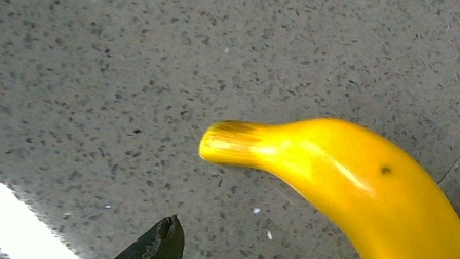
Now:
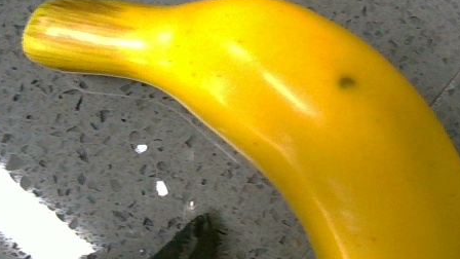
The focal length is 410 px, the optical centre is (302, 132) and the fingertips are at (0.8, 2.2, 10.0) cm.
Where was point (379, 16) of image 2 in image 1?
[404, 121]
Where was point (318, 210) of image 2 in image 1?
[369, 244]
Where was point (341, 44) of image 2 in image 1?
[381, 147]
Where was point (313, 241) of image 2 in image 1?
out of view
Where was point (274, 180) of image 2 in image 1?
[342, 228]
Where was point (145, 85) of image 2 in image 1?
[258, 170]
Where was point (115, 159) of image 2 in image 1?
[241, 217]
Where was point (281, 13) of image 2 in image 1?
[344, 131]
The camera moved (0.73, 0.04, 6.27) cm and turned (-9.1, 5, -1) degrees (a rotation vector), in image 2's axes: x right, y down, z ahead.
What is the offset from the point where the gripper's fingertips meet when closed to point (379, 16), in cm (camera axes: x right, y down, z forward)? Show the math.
Same point in image 1: (404, 121)
Lens distortion: small
With the camera's turn undone = (404, 121) rotated by (9.1, -5, 1) degrees = (369, 57)
Parallax in y = 57 − 16 = 41 px
Pixels from centre = 57 − 132 = -75 px
Depth = (focal length × move down − pixels from centre × move ahead) ÷ parallax = (410 × 0.04 − (-75) × 6.27) ÷ 41 = (16.4 − (-470.25)) ÷ 41 = 486.65 ÷ 41 = 11.9 cm
Right of the camera = (x − centre x) × depth ÷ focal length = (379 − 302) × 11.9 ÷ 410 = 2.2 cm
Down from the camera = (y − centre y) × depth ÷ focal length = (16 − 132) × 11.9 ÷ 410 = -3.4 cm
Offset = (right, down, depth) − fingertips = (2.2, -3.4, 11.9) − (0.8, 2.2, 10.0) = (1.4, -5.6, 1.9) cm
Between the fingers? no
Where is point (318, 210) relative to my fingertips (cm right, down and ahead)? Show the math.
Same point in image 1: (369, 244)
Lens distortion: small
With the camera's turn undone = (369, 244) rotated by (9.1, -5, 1) degrees = (330, 176)
Parallax in y = 176 − 210 = -34 px
Pixels from centre = 176 − 132 = 44 px
Depth = (focal length × move down − pixels from centre × move ahead) ÷ parallax = (410 × 0.04 − 44 × 6.27) ÷ (-34) = (16.4 − 275.88) ÷ (-34) = -259.48 ÷ (-34) = 7.6 cm
Right of the camera = (x − centre x) × depth ÷ focal length = (318 − 302) × 7.6 ÷ 410 = 0.3 cm
Down from the camera = (y − centre y) × depth ÷ focal length = (210 − 132) × 7.6 ÷ 410 = 1.4 cm
Offset = (right, down, depth) − fingertips = (0.3, 1.4, 7.6) − (0.8, 2.2, 10.0) = (-0.5, -0.8, -2.4) cm
Between the fingers? no
